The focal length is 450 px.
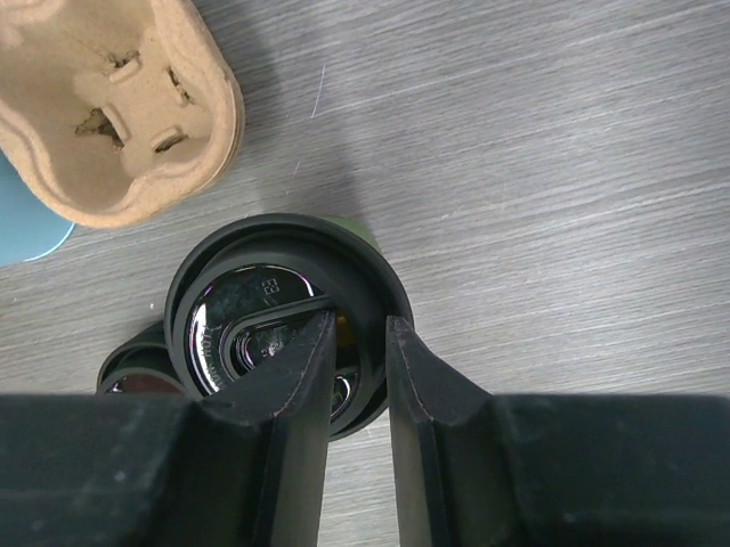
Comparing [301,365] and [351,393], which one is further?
[351,393]

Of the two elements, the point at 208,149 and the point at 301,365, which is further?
the point at 208,149

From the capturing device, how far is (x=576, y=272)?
254 millimetres

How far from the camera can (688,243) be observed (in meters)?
0.245

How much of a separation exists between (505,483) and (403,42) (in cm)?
23.6

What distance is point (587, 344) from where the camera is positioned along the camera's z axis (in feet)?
0.867

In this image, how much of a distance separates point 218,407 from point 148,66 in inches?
8.43

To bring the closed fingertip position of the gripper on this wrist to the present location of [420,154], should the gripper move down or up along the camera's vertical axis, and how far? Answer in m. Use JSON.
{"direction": "up", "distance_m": 0.083}

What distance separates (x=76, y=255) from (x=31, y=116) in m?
0.102

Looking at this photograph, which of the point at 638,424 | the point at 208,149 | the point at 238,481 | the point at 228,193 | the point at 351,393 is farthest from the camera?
the point at 228,193

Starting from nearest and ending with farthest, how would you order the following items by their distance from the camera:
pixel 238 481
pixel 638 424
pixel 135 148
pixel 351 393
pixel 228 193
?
pixel 638 424
pixel 238 481
pixel 351 393
pixel 135 148
pixel 228 193

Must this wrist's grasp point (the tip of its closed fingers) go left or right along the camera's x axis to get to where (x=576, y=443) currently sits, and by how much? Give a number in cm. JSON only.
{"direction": "right", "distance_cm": 1.8}

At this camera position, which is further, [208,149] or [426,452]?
[208,149]

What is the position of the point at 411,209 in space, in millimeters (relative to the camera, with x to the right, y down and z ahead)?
(25, -36, 252)

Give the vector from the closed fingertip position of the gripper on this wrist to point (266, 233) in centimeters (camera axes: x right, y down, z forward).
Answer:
(-3.3, -3.2, 0.9)

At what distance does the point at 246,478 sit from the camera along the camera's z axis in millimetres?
54

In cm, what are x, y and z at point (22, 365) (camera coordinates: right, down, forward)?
(-23.3, 6.2, 29.8)

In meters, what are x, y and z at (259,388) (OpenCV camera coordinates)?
(-0.020, 0.022, 0.083)

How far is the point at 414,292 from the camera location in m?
0.264

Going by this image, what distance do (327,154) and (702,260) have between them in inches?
8.55

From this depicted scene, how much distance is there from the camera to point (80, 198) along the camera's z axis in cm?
20.5

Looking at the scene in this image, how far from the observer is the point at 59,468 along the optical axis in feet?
0.100

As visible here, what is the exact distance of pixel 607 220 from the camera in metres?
0.246

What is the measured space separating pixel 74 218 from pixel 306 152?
0.387ft

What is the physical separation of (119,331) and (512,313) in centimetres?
24.7

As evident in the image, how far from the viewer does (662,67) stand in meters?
0.225

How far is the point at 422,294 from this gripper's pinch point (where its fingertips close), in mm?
120
